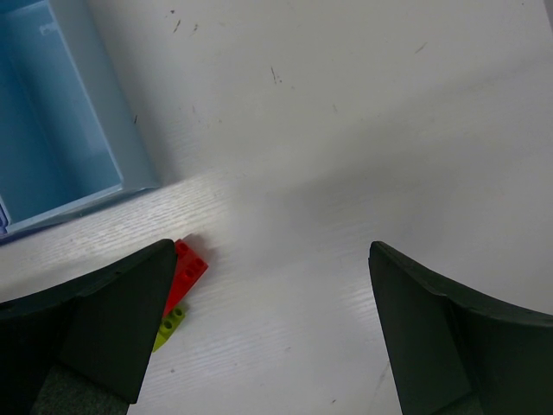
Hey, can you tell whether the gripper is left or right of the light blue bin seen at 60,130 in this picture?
right

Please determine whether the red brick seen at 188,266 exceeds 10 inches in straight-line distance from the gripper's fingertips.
no

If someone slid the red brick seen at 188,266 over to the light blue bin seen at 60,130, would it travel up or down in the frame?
up

